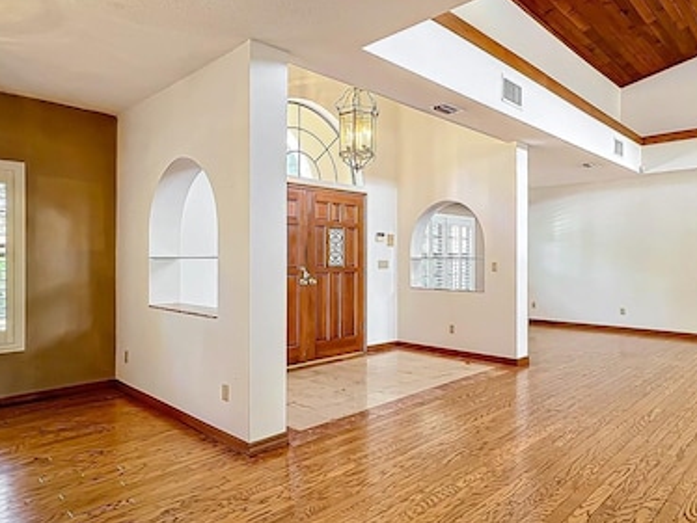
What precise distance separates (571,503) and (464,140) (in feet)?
15.8

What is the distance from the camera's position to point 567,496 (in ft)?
8.73

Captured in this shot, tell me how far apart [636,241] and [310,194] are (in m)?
5.45

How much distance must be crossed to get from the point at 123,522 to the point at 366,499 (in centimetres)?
118

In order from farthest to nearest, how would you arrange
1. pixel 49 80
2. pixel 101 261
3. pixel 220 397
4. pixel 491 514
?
1. pixel 101 261
2. pixel 49 80
3. pixel 220 397
4. pixel 491 514

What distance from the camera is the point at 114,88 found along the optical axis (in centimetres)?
447

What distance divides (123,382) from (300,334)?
6.31 ft

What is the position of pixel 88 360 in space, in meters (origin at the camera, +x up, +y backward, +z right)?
(-0.94, -5.17, -2.42)

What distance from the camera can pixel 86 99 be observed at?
4831 millimetres

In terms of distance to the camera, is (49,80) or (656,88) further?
(656,88)

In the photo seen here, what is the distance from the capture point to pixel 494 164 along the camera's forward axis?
616cm

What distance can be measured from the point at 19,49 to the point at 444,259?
5.24 meters

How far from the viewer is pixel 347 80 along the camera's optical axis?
12.9ft

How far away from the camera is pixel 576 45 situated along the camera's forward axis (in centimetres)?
624

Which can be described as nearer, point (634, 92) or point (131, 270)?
point (131, 270)

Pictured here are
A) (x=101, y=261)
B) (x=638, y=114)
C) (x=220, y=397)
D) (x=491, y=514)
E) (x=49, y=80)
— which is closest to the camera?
(x=491, y=514)

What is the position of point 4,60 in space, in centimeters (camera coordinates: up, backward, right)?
(142, -391, -239)

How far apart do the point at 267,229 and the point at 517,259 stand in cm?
356

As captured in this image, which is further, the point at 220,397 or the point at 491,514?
the point at 220,397

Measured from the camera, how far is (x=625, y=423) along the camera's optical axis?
3.75 meters

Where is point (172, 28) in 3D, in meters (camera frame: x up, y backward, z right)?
(1.40, -3.22, -1.03)

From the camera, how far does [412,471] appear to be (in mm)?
3051

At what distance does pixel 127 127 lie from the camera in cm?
511
